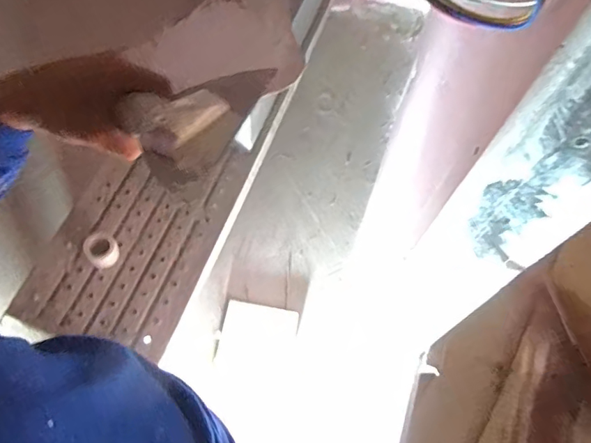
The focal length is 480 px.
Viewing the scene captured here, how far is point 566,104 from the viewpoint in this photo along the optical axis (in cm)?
30.4

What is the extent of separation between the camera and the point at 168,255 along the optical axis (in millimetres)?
1252

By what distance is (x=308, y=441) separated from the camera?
1265mm

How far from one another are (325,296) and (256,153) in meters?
0.52

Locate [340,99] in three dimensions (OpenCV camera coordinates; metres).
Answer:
(0.192, -0.526, 2.095)

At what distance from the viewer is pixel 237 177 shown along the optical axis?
1394 millimetres

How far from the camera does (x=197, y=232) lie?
129.0 cm

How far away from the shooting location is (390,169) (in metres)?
1.87

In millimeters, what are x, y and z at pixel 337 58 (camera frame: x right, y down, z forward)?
(194, -755, 2259)

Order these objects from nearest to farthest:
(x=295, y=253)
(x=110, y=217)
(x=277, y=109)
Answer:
1. (x=110, y=217)
2. (x=277, y=109)
3. (x=295, y=253)

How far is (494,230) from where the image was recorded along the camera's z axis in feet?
1.42

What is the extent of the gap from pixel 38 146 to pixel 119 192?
63.0cm

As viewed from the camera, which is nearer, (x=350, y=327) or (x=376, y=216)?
(x=350, y=327)

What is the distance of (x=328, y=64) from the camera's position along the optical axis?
226.7 cm

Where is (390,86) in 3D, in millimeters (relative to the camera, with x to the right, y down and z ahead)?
(400, -572, 2065)

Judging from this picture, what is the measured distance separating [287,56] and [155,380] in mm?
1069

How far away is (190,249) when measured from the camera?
1266mm

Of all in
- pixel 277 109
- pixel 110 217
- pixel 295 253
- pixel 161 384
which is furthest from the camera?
pixel 295 253

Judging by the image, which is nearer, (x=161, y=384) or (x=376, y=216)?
(x=161, y=384)

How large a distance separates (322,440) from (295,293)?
48.0 centimetres

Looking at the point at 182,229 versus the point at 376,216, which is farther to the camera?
the point at 376,216

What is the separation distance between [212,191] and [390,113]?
95.4 centimetres

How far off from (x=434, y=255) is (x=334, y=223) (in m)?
0.36
